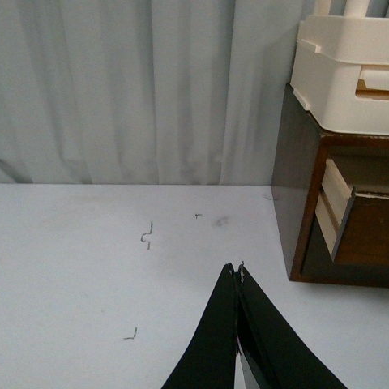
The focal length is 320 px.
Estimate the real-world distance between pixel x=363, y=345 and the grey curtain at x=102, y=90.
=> 53.3 centimetres
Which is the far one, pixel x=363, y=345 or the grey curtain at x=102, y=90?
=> The grey curtain at x=102, y=90
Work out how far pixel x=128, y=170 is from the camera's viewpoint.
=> 65.0 centimetres
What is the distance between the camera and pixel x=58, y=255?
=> 49.9 centimetres
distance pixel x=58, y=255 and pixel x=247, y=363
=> 47.9 centimetres
